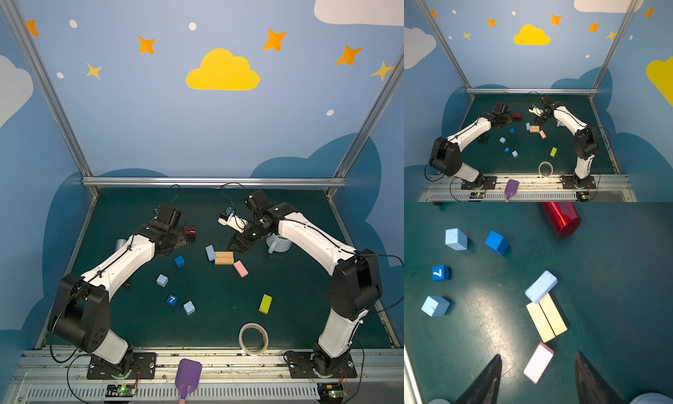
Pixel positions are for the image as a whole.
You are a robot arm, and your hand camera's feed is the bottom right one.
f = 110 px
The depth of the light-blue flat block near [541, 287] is 21.3 cm.
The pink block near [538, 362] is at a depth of 20.7 cm.
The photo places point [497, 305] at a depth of 24.5 cm.
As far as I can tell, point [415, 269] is 26.9 cm from the camera.
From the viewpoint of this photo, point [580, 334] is 22.6 cm away.
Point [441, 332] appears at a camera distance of 25.6 cm.
